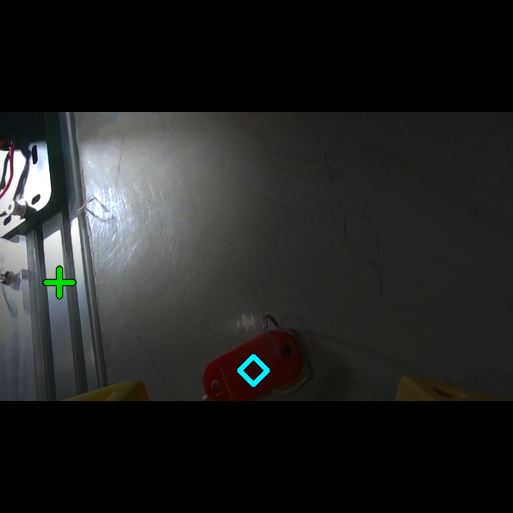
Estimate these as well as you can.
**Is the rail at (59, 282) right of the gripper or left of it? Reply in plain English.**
My answer: left.

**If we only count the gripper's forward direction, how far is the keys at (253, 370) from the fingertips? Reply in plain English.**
1.4 in more.

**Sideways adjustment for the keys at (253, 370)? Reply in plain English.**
0.3 in left or so.

